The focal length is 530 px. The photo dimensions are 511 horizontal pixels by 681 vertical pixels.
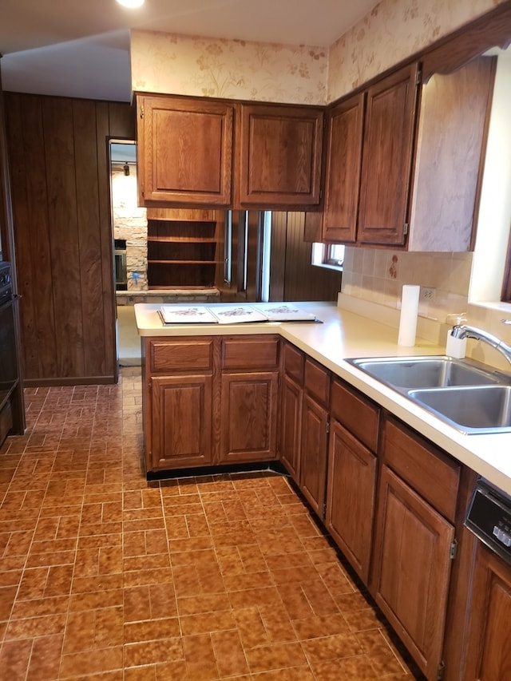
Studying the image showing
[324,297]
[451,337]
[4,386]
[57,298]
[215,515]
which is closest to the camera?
[451,337]

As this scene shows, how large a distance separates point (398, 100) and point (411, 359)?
3.67ft

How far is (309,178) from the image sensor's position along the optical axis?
10.1 feet

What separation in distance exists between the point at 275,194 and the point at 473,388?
168 centimetres

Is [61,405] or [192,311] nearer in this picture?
[192,311]

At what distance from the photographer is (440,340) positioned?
2.48 m

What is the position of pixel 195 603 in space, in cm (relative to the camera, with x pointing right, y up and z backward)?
(-23, -100, -204)

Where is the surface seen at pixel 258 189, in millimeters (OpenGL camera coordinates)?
(16, 852, -3012)

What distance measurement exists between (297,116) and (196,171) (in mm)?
673

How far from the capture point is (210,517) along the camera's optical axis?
8.66ft

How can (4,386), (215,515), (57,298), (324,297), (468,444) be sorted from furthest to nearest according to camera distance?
1. (57,298)
2. (324,297)
3. (4,386)
4. (215,515)
5. (468,444)

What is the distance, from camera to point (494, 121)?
218 centimetres

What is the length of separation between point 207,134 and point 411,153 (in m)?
1.18

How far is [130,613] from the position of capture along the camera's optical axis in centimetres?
198

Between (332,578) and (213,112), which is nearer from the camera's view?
(332,578)

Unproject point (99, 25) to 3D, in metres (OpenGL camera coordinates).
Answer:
(-0.81, 1.63, -2.76)

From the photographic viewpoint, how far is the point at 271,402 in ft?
9.93

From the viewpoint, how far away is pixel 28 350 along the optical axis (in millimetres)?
4645

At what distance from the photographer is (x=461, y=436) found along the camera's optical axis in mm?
1419

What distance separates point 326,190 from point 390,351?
1189 millimetres

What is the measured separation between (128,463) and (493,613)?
7.77ft

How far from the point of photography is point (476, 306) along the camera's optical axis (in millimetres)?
2252
